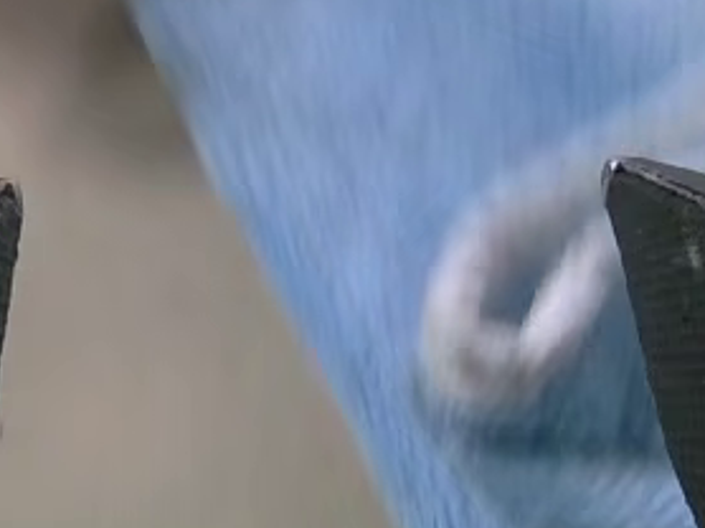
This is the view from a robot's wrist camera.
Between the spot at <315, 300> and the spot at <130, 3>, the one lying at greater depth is the spot at <130, 3>.
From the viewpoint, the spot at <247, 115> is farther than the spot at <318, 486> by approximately 1.7 inches.
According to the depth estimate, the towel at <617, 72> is 7.1 inches from the camera.
